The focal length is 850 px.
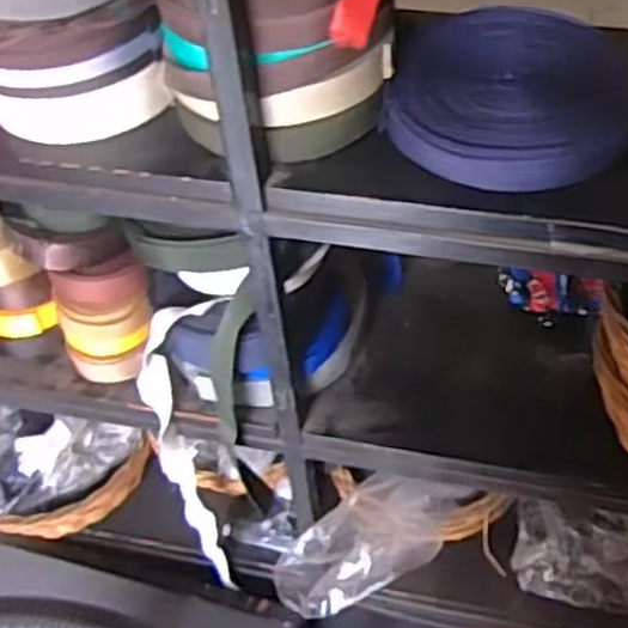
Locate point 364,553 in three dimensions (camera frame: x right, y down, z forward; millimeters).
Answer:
(48, 201, 768)

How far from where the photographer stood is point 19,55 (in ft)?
1.698

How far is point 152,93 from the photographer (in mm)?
580

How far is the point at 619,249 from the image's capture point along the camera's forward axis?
48.9cm

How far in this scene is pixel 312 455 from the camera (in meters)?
0.751

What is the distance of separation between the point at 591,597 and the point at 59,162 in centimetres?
66.1

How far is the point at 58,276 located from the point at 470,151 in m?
0.386

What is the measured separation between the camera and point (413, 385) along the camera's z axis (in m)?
0.737

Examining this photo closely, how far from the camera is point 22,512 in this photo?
36.03 inches

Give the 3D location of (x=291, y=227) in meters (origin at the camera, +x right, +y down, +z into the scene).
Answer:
(-0.013, -0.059, 0.557)

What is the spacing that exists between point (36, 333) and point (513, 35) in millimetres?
486

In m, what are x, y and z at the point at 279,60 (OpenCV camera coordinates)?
(-0.019, -0.151, 0.488)

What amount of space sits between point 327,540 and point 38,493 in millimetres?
328

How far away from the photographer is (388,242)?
0.555m

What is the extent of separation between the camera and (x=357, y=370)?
76.9cm

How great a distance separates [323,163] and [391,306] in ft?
0.925

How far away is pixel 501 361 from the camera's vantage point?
74.8 cm
